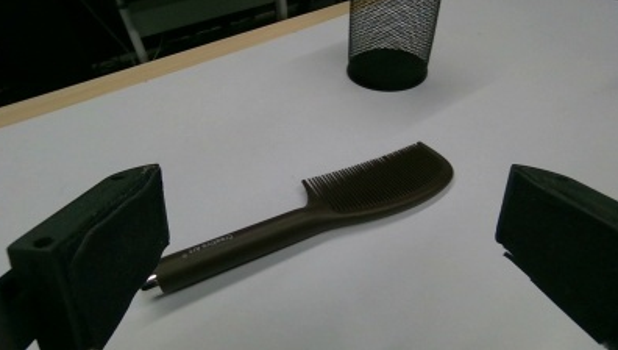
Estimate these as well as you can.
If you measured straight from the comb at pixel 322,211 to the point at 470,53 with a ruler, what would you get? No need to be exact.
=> 286 mm
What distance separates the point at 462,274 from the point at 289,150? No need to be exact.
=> 152 mm
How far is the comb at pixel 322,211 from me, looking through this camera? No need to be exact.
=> 214 mm
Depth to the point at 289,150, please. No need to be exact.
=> 273 mm
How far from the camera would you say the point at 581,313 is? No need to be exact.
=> 69 mm
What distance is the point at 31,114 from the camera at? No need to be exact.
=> 339 mm
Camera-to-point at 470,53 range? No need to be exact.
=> 378 mm
